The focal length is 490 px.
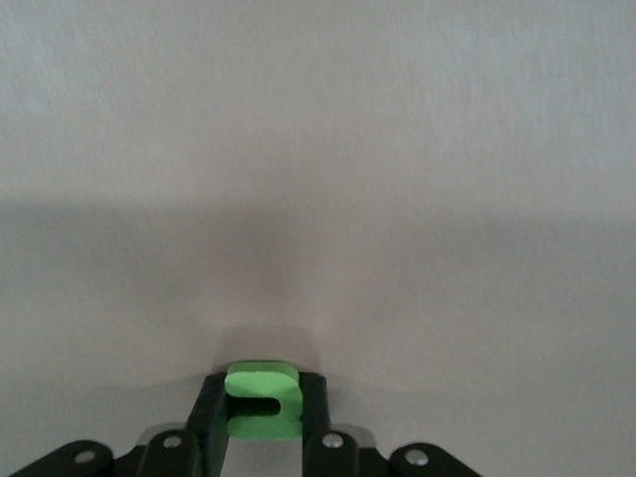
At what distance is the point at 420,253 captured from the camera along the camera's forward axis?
14.8 cm

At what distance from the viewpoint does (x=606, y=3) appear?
139 millimetres

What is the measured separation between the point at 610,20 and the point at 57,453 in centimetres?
18.2

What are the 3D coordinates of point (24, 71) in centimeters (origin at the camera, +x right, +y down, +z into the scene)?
(-8.3, -4.8, 13.3)

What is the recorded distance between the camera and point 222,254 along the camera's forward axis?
0.145m

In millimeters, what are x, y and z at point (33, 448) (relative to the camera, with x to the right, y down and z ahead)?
(-93, 69, 153)

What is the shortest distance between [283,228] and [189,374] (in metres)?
0.055

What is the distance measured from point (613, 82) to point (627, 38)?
0.040 ft

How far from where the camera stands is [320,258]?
0.147 meters

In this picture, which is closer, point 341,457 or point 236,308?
point 341,457

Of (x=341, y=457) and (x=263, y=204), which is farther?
(x=263, y=204)

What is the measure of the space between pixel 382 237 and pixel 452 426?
0.067m

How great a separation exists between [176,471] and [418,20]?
129 millimetres

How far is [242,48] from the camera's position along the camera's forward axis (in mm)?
135

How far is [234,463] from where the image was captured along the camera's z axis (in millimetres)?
158

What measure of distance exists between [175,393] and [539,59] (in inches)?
5.80

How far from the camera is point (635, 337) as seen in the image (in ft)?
0.514

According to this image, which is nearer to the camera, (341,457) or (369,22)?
(341,457)

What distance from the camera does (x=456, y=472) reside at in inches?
4.18

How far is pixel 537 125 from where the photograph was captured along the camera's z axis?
14.3cm

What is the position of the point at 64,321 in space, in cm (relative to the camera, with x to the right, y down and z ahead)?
(-7.8, 2.6, 14.7)
